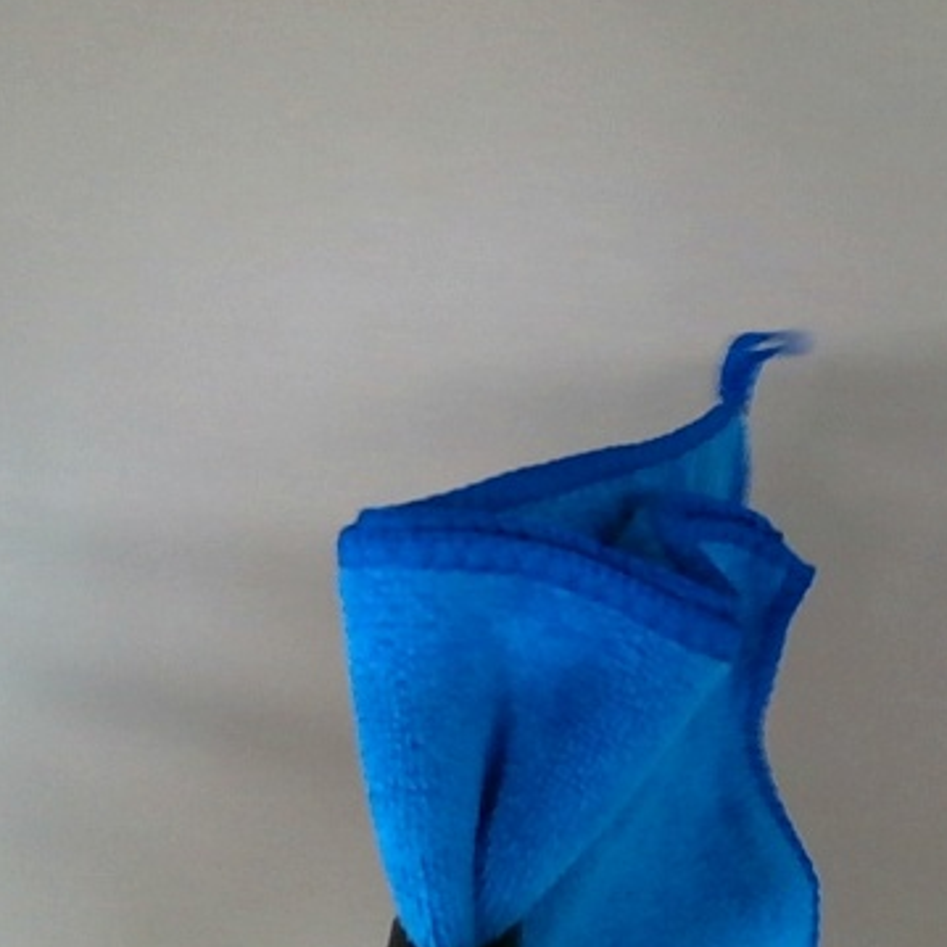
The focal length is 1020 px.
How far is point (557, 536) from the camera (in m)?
0.15
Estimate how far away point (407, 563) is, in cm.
15.3
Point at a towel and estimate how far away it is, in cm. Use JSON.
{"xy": [565, 623], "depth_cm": 15.3}
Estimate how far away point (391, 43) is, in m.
0.41
